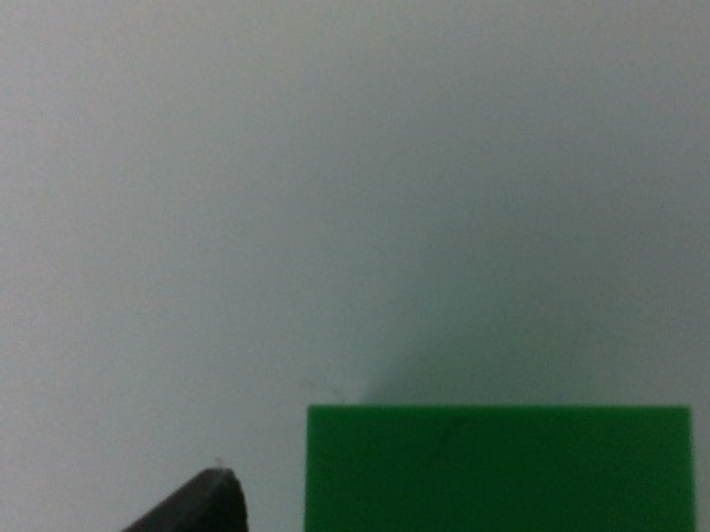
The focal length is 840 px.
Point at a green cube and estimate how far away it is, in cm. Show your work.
Position in the image: (499, 527)
Endpoints: (304, 529), (695, 529)
Size in the image = 695 − 304 = 391 px
True size ≈ 5.6 cm
Distance from the camera = focal length × true size / size in the image = 840 × 5.6 / 391 = 12.0 cm
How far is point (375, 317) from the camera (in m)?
0.154
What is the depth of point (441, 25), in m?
0.164
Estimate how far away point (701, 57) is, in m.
0.164
